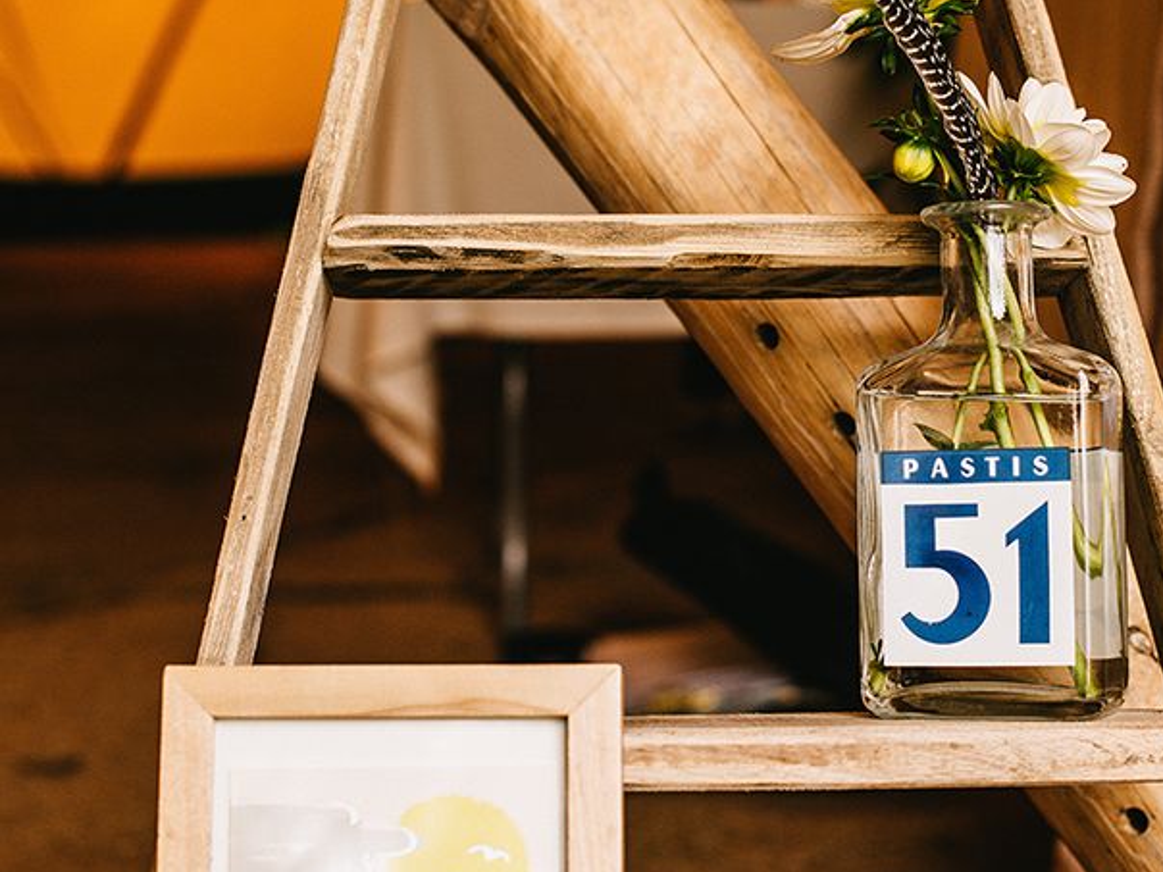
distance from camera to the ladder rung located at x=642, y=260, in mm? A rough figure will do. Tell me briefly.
I'd say 1158 mm.
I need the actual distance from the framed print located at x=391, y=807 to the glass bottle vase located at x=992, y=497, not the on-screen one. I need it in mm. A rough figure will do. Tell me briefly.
approx 283 mm
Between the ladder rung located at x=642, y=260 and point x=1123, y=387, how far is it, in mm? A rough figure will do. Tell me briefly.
The distance is about 221 mm.
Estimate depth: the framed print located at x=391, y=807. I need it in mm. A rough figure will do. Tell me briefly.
It's about 1037 mm away.
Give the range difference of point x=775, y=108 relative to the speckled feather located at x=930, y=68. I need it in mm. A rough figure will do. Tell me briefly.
About 273 mm further away.
